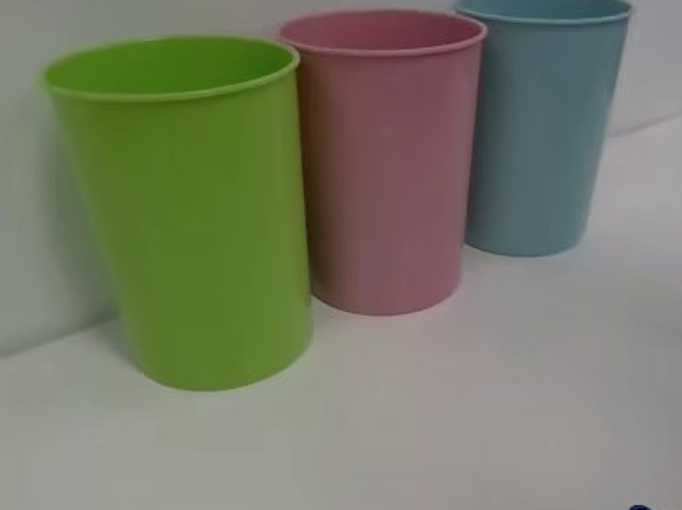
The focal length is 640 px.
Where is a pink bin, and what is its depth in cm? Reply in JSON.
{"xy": [388, 123], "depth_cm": 46.2}
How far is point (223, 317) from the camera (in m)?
0.454
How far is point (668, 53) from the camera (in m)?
0.896
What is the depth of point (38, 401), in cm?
48.4
